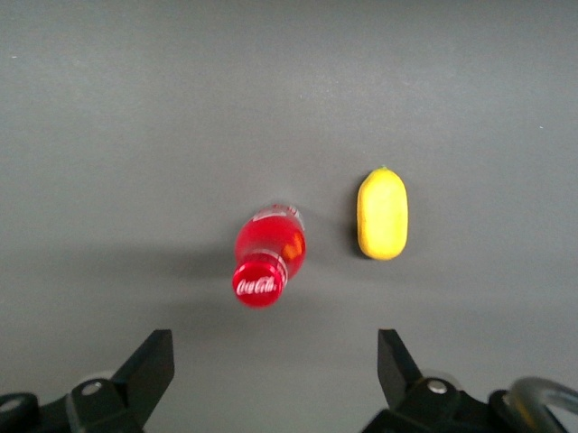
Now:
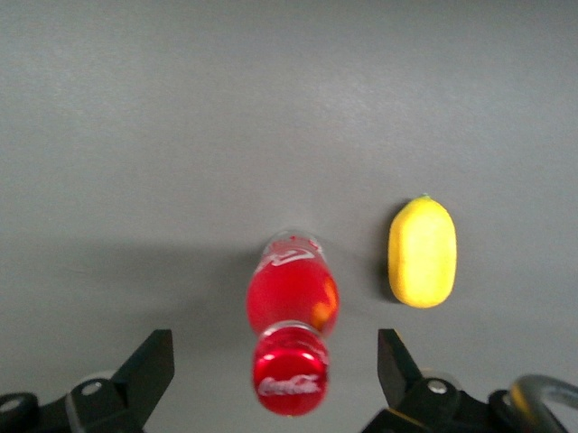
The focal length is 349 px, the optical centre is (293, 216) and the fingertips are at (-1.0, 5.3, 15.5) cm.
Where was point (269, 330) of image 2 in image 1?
[245, 255]
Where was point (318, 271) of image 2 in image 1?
[289, 225]
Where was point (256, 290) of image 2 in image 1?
[241, 237]
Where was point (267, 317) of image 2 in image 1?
[246, 251]
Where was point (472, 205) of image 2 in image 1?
[427, 174]
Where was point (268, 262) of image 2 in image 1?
[250, 220]
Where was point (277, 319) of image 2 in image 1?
[251, 250]
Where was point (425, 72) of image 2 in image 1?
[381, 63]
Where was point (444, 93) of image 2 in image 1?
[398, 80]
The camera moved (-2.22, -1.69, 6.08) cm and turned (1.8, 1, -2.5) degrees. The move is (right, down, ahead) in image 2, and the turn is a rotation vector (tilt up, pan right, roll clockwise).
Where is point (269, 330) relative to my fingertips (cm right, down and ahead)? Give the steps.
In image 1: (245, 255)
Lens distortion: small
With the camera's turn undone = (245, 255) rotated by (-1.8, -1, 2.5) degrees = (237, 264)
Shift in y = 264 - 330 = -66 px
Pixels from centre = 264 - 216 = 48 px
Depth = (focal length * move down - pixels from centre * move ahead) / shift = (349 * (-1.69) - 48 * 6.08) / (-66) = (-589.81 - 291.84) / (-66) = -881.65 / (-66) = 13.4 cm
Right of the camera = (x - centre x) * depth / focal length = (269 - 293) * 13.4 / 349 = -0.9 cm
Down from the camera = (y - centre y) * depth / focal length = (330 - 216) * 13.4 / 349 = 4.4 cm
From the fingertips = (right, down, depth) - fingertips = (-0.9, 4.4, 13.4) - (-1.0, 5.3, 15.5) = (0.1, -0.9, -2.1) cm
Between the fingers? maybe
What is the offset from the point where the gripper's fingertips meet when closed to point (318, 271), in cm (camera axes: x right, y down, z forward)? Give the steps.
In image 1: (289, 225)
Lens distortion: small
With the camera's turn undone = (289, 225) rotated by (-1.8, -1, 2.5) degrees = (282, 236)
Shift in x = 282 - 318 = -36 px
Pixels from centre = 282 - 293 = -11 px
Depth = (focal length * move right - pixels from centre * move ahead) / shift = (349 * (-2.22) - (-11) * 6.08) / (-36) = (-774.78 - (-66.88)) / (-36) = -707.9 / (-36) = 19.7 cm
Right of the camera = (x - centre x) * depth / focal length = (318 - 293) * 19.7 / 349 = 1.4 cm
Down from the camera = (y - centre y) * depth / focal length = (271 - 216) * 19.7 / 349 = 3.1 cm
From the fingertips = (right, down, depth) - fingertips = (1.4, 3.1, 19.7) - (-1.0, 5.3, 15.5) = (2.4, -2.2, 4.2) cm
Between the fingers? no
